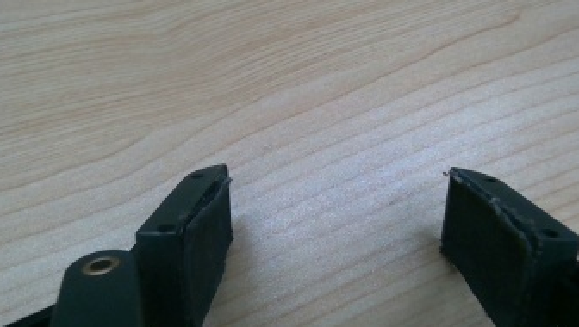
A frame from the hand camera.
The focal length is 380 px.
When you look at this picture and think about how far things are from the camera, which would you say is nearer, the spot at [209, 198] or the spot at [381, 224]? the spot at [209, 198]
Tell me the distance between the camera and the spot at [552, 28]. about 151 millimeters
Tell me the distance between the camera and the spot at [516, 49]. about 145 millimeters
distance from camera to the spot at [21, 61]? about 146 millimeters
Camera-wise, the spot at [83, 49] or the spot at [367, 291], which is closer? the spot at [367, 291]
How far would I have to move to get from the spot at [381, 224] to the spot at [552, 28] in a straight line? about 118 millimeters
